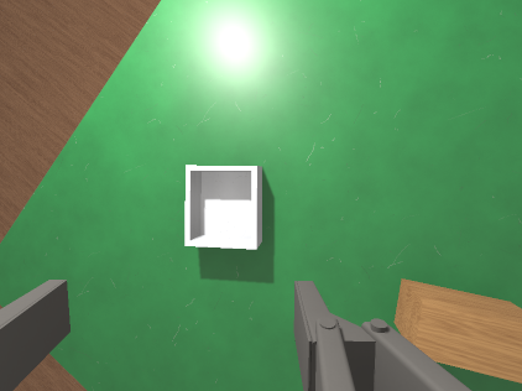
<question>how far r the fingers from the block at pixel (476, 333)
(in metres) Digits only.</question>
<answer>0.293</answer>
<question>Are you pointing at the tray at pixel (224, 207) closely enough that the miss is under 0.011m? (Y/N)</question>
<answer>N</answer>
<question>how far to strafe and how far to raise or lower to aim at point (476, 108)
(in metres)</question>
<answer>right: 0.276, up: 0.100</answer>
<question>Point (272, 283), left or right of the fingertips, and how much? (in metres)</question>
<answer>right: 0.047</answer>
<question>Tell me whether point (433, 234) sits left of the fingers. (Y/N)</question>
<answer>N</answer>
